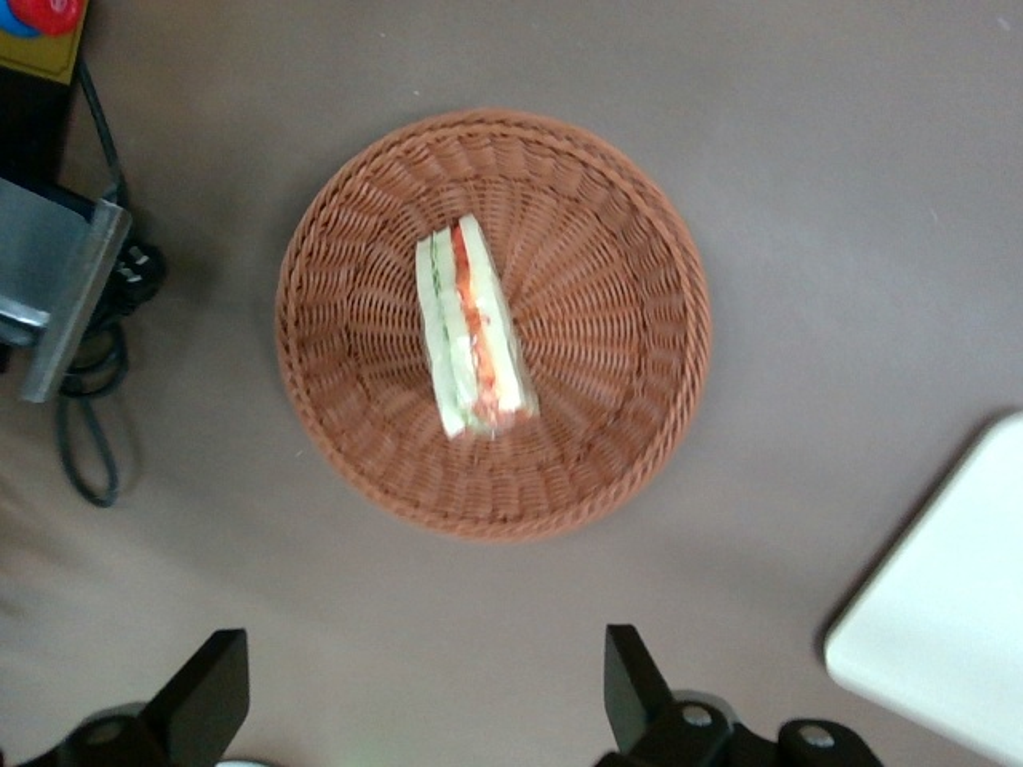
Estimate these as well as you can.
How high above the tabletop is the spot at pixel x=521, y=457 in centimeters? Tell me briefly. The spot at pixel x=521, y=457 is 1.6 centimeters above the tabletop.
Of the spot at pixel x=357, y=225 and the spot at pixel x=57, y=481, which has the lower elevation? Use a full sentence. Of the spot at pixel x=357, y=225 and the spot at pixel x=57, y=481, the spot at pixel x=57, y=481 is lower.
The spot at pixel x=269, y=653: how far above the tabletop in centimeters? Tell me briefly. The spot at pixel x=269, y=653 is 0.0 centimeters above the tabletop.
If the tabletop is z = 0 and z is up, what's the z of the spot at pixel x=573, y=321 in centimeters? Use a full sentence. Relative to the tabletop, the height of the spot at pixel x=573, y=321 is 2.0 centimeters.
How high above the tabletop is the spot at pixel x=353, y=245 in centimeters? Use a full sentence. Relative to the tabletop, the height of the spot at pixel x=353, y=245 is 2.5 centimeters.
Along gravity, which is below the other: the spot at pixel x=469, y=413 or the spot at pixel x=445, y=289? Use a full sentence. Of the spot at pixel x=469, y=413 and the spot at pixel x=445, y=289, the spot at pixel x=445, y=289 is lower.
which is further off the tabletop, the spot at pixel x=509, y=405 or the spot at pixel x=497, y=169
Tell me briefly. The one that's higher is the spot at pixel x=509, y=405.
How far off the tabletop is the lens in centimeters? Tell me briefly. The camera is 46.8 centimeters above the tabletop.
